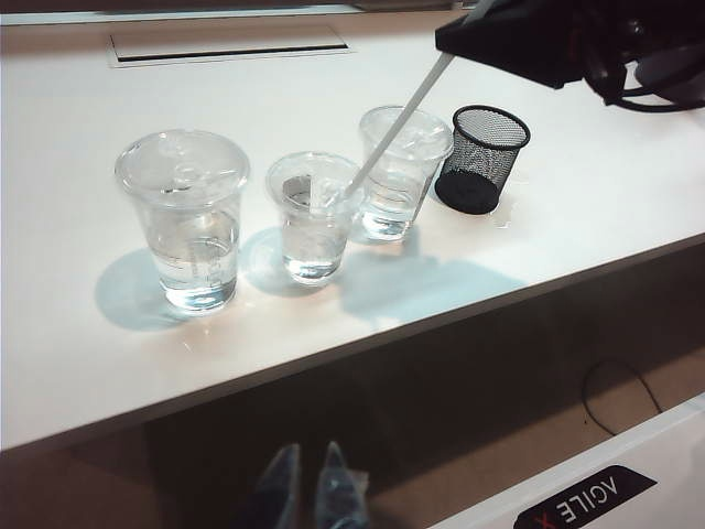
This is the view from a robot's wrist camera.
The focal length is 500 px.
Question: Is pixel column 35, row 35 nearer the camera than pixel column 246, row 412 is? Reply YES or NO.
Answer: YES.

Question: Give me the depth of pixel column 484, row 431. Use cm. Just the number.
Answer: 122.8

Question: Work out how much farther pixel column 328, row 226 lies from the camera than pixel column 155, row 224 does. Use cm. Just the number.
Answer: 6.3

